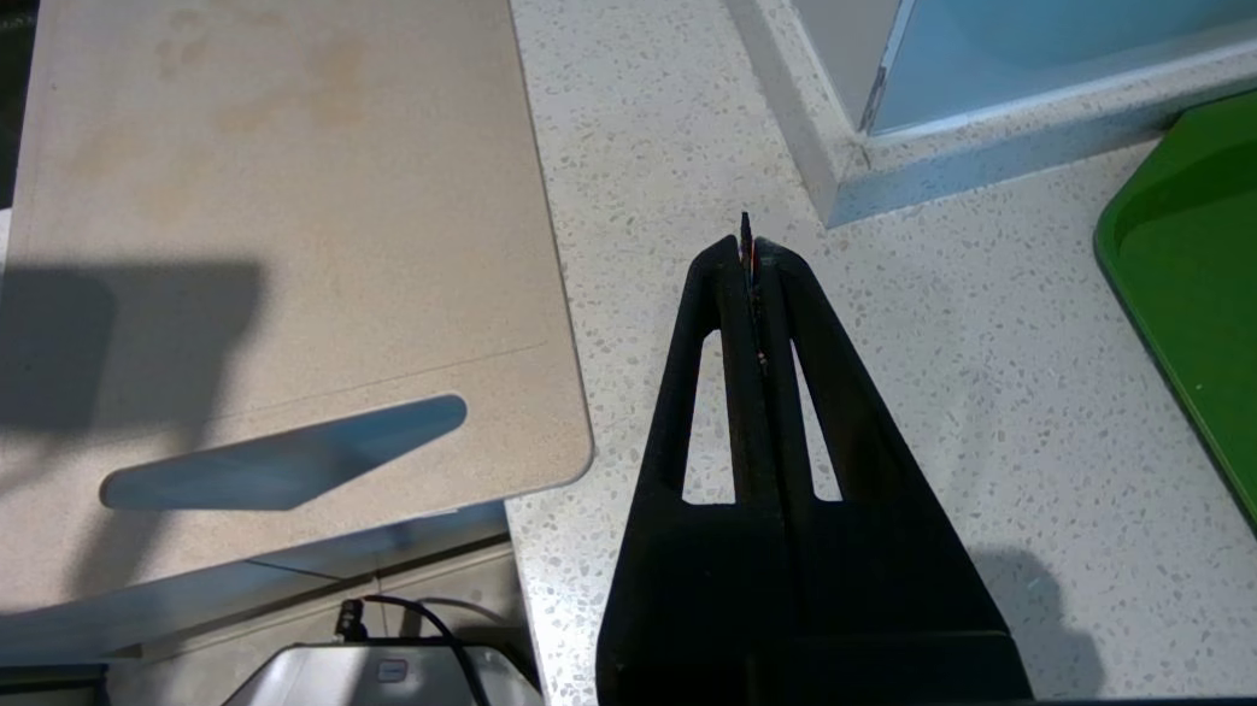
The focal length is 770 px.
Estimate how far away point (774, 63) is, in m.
0.37
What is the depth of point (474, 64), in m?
0.40
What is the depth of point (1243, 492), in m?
0.30
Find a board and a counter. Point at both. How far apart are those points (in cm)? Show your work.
Board: at (265, 217), depth ≈ 35.7 cm
Counter: at (963, 386), depth ≈ 32.9 cm
Difference in the image plane ≈ 32.3 cm
Depth difference = 35.7 - 32.9 = 2.8 cm
Distance = √(difference in the image plane² + depth difference²) = √(32.3² + 2.8²) = 32.4 cm
